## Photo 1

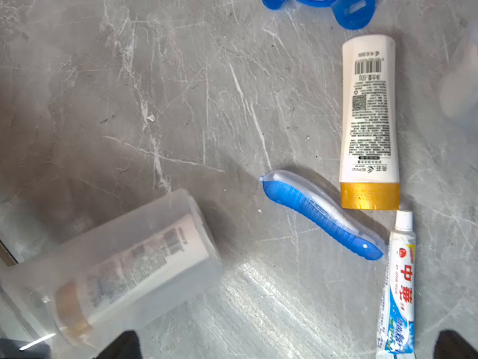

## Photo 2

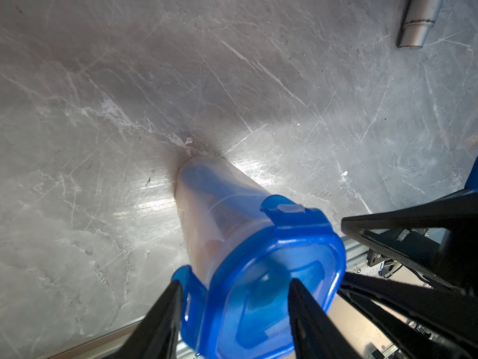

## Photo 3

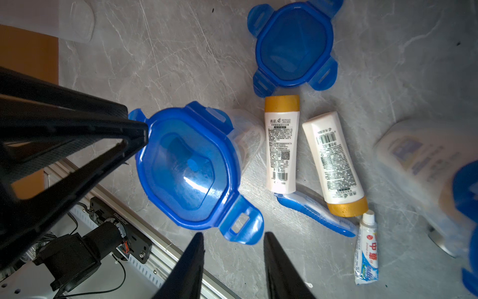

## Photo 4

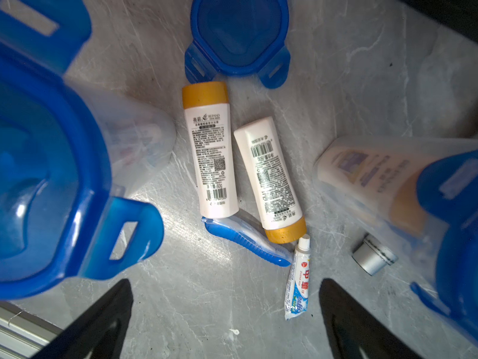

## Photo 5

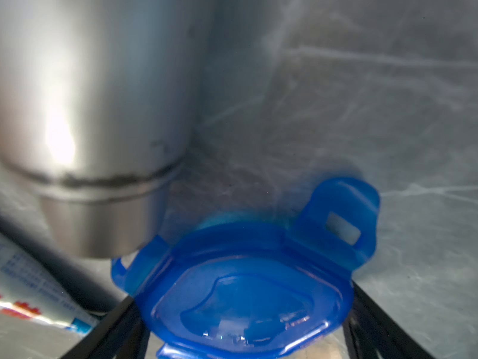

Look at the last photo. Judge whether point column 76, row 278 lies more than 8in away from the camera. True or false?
False.
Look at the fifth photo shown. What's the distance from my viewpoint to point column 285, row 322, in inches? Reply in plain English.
3.1in, roughly.
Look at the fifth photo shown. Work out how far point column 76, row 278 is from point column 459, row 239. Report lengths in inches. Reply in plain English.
My estimate is 6.6in.
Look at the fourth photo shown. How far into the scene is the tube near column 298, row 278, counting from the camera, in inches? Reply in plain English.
Estimated at 9.1in.
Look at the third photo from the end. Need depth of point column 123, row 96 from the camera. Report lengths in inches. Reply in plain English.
It's about 12.6in away.
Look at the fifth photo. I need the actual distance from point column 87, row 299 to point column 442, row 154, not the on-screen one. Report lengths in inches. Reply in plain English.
Somewhere around 6.3in.
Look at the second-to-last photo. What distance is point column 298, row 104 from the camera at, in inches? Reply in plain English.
Depth: 8.0in.
